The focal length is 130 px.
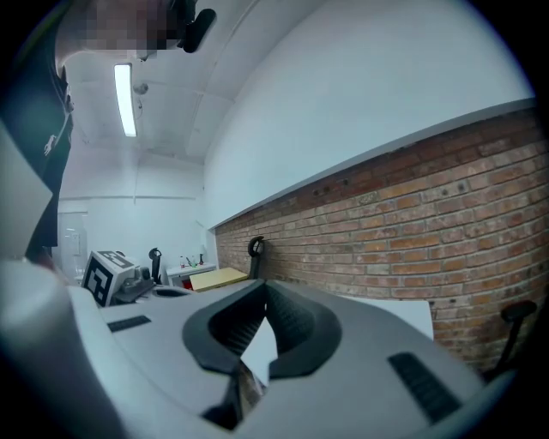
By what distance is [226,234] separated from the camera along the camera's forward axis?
189.7cm

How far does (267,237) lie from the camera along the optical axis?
1.146 m

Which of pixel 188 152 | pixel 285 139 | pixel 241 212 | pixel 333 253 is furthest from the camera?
pixel 188 152

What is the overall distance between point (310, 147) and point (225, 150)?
4.461ft

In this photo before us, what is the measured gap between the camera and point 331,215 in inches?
27.31

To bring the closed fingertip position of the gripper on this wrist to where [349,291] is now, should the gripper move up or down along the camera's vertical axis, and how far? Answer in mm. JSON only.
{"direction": "down", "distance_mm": 348}

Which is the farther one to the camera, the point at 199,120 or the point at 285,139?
the point at 199,120

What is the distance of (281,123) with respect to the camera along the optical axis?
77.6cm

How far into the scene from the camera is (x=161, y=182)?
6.438ft

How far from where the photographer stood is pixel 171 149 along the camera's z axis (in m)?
2.074

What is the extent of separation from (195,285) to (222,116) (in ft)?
7.656

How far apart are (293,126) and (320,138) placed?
23.2 cm

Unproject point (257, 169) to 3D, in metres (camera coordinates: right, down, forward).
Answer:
(-0.100, -0.390, 0.994)

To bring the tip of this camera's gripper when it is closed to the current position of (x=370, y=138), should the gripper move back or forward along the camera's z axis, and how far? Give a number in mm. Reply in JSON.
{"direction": "forward", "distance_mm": 294}

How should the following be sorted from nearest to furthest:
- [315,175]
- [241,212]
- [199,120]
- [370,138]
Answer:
[370,138] < [315,175] < [241,212] < [199,120]

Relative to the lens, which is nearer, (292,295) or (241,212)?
(292,295)

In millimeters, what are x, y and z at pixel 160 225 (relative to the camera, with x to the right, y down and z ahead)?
(-1874, 135, 1834)

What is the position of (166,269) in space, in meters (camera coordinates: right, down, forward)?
(-1.659, 0.830, 1.674)

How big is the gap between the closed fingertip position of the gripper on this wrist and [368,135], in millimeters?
640

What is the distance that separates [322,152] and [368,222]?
410 mm

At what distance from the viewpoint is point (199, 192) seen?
95.94 inches

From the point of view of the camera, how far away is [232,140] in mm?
1381

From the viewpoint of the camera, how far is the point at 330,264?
2.267ft

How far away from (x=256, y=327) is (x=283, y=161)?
829 millimetres

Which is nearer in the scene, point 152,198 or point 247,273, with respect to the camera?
point 247,273

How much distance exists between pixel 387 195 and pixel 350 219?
8.53 inches

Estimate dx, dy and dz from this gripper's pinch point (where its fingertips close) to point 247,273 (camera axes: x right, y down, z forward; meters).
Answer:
(-0.257, 0.585, 1.316)
